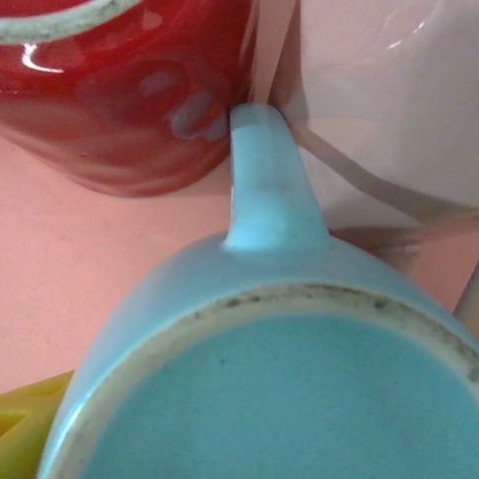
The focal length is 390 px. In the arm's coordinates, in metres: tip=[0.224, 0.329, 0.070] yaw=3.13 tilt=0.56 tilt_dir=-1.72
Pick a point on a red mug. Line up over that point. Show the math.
Red mug: at (119, 90)
Going straight down, the gripper lands at: (266, 387)
Offset right in the picture ≈ -0.028 m
Offset up in the picture ≈ 0.061 m
Picture right, in the arm's axes = (cos(yaw), sin(yaw)) = (cos(3.13), sin(3.13)) = (-1.000, 0.012)
Picture up, in the arm's axes = (-sin(yaw), cos(yaw)) = (-0.012, -1.000)
Move = offset right × picture right + offset up × picture up = -0.028 × (-1.000, 0.012) + 0.061 × (-0.012, -1.000) = (0.027, -0.061) m
Target = tip + move = (0.224, 0.329) + (0.027, -0.061) = (0.251, 0.268) m
Length of the move = √(0.027² + (-0.061)²) = 0.067 m
Lined up to begin with (within 0.02 m)? 0.067 ≥ 0.02, so no
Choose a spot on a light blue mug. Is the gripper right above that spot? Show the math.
Light blue mug: at (272, 353)
Going straight down, the gripper lands at: (266, 387)
Offset right in the picture ≈ -0.002 m
Offset up in the picture ≈ 0.015 m
Picture right, in the arm's axes = (cos(yaw), sin(yaw)) = (cos(3.13), sin(3.13)) = (-1.000, 0.012)
Picture up, in the arm's axes = (-sin(yaw), cos(yaw)) = (-0.012, -1.000)
Move = offset right × picture right + offset up × picture up = -0.002 × (-1.000, 0.012) + 0.015 × (-0.012, -1.000) = (0.002, -0.015) m
Target = tip + move = (0.224, 0.329) + (0.002, -0.015) = (0.226, 0.314) m
Length of the move = √(0.002² + (-0.015)²) = 0.015 m
Lined up (within 0.02 m)? 0.015 < 0.02, so yes
